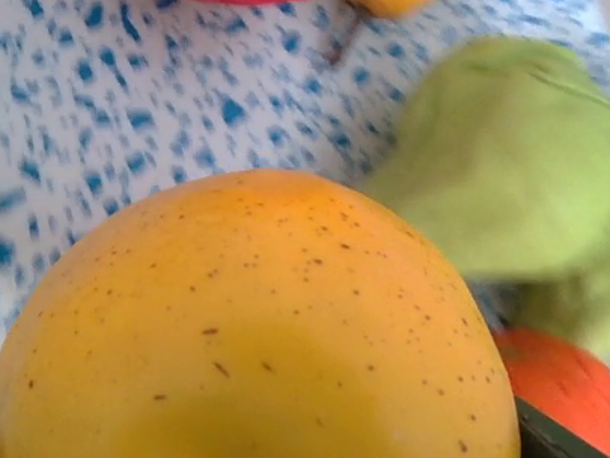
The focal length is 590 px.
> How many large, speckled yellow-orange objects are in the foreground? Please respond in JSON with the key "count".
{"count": 1}
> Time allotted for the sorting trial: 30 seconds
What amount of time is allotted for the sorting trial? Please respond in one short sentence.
The sorting trial is allotted 30 seconds.
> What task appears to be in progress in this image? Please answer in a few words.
Possibly reaching for a fruit-like item.
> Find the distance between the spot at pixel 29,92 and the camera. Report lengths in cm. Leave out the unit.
13
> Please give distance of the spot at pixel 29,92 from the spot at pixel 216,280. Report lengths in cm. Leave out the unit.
10
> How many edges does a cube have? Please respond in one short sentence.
A cube has twelve edges.
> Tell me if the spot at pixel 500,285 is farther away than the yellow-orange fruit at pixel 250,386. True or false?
True.
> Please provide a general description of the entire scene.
A rounded, yellow-orange object with dark speckles fills much of the foreground. Behind it are a blurry light green object and a red-orange rounded object, with other colourful items partly visible at the top edge. They rest on a white surface patterned with blue specks.
